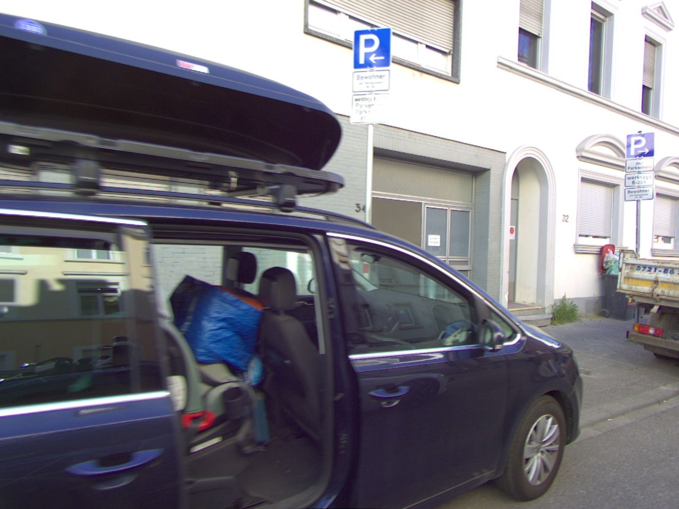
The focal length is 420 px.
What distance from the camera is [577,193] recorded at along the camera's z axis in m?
10.1

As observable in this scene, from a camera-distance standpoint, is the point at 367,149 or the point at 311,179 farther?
the point at 367,149

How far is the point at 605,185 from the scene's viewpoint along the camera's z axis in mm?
10662

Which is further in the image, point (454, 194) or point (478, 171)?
point (454, 194)

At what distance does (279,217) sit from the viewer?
1.90 metres

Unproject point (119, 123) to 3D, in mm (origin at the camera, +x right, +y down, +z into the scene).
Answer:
(-1193, -680, 2272)

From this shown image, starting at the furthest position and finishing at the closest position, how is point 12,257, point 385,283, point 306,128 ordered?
point 385,283 → point 306,128 → point 12,257

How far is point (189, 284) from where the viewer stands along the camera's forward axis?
2330mm

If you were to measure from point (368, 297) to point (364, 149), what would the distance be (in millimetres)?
1601

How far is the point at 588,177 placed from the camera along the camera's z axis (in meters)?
10.1

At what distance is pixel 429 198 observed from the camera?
945 centimetres

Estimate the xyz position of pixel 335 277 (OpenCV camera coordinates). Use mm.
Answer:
(-19, 99, 1831)

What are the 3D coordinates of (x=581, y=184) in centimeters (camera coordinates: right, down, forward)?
(585, -163, 1011)

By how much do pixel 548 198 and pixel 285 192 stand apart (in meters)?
8.55

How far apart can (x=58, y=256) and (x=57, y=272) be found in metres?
0.12

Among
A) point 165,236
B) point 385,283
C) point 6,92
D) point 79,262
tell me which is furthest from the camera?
point 385,283

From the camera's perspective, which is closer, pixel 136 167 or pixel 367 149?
pixel 136 167

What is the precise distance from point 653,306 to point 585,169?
5.20 meters

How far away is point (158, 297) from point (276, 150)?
1.13 m

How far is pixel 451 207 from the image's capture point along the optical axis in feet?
26.7

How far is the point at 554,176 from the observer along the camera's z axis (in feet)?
30.0

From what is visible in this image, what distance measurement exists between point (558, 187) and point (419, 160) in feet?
12.5

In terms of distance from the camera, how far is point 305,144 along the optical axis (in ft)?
8.85
